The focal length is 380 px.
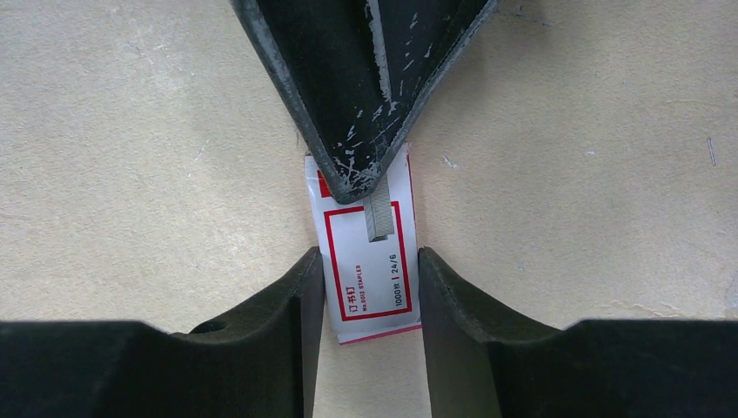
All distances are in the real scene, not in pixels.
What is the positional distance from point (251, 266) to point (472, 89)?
0.112 m

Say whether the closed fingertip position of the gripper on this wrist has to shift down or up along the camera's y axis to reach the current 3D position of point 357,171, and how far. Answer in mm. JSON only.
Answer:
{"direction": "up", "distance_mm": 28}

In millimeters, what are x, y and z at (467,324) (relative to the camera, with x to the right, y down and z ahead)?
(18, 21, 73)

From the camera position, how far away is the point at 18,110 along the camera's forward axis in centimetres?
13.4

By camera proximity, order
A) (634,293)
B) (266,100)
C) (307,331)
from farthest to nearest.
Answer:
(634,293), (266,100), (307,331)

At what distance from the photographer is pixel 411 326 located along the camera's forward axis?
0.493ft

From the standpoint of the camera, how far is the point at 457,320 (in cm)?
7.7

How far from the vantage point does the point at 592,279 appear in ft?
0.544

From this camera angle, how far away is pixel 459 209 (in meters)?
0.154

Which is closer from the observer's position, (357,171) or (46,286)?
(357,171)

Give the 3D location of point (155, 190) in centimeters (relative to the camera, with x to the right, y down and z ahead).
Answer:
(-8.4, -1.0, 14.3)

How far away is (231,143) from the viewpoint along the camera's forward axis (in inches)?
5.60

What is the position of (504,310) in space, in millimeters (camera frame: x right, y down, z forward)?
(28, 21, 84)

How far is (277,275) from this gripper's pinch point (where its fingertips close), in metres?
0.040

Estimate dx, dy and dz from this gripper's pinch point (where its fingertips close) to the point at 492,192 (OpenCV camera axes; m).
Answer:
(0.049, -0.024, 0.004)

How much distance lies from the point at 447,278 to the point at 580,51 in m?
0.108

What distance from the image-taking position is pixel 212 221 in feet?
0.484

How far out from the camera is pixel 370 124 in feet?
0.311

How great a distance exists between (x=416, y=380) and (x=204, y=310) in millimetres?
96

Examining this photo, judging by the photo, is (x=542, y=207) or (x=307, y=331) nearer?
(x=307, y=331)

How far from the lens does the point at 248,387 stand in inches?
2.29

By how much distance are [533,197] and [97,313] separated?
184mm

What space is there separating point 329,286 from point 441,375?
0.062 metres

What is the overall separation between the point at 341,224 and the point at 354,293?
0.088ft

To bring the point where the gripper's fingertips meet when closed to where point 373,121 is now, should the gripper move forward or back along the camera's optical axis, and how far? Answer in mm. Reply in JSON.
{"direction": "back", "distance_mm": 55}

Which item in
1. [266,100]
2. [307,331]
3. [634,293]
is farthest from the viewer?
[634,293]
